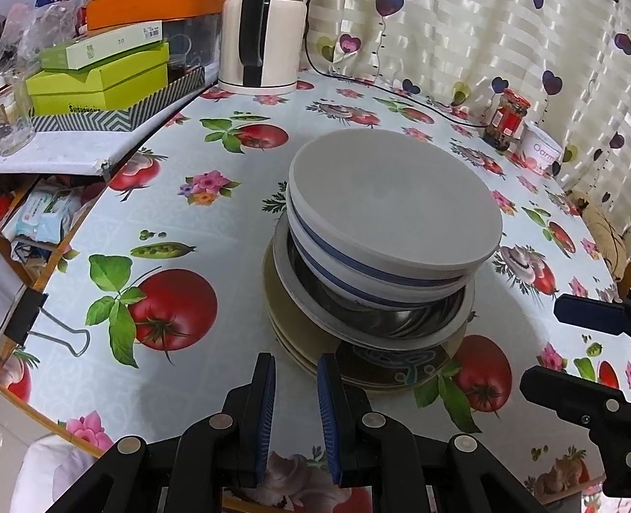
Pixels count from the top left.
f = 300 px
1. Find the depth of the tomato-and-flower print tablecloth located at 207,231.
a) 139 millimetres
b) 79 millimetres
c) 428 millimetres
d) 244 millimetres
d
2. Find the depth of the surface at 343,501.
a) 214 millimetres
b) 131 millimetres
b
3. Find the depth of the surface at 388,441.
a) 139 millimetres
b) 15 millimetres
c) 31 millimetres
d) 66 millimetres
d
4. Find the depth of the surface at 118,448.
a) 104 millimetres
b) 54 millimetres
b
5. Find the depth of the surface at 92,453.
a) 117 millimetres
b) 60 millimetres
a
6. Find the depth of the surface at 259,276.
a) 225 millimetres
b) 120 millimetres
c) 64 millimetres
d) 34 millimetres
a
